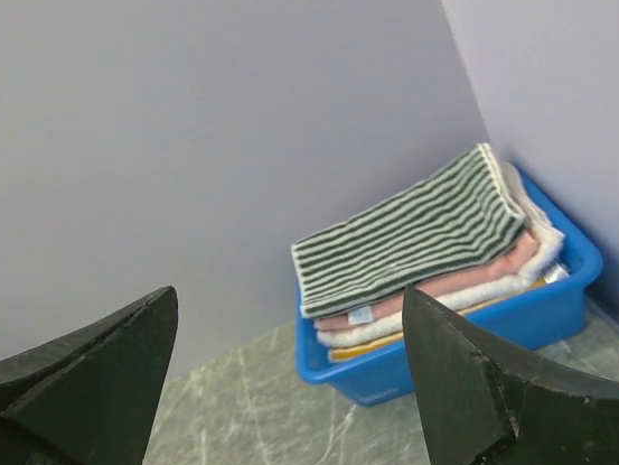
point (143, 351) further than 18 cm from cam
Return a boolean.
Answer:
False
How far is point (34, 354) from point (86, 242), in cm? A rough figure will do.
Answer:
~74 cm
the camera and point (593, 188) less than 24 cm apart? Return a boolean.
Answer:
False
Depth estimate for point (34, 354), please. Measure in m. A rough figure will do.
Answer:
~0.09 m
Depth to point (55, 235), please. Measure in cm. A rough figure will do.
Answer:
~74 cm
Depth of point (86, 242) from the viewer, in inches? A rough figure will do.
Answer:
~30 in
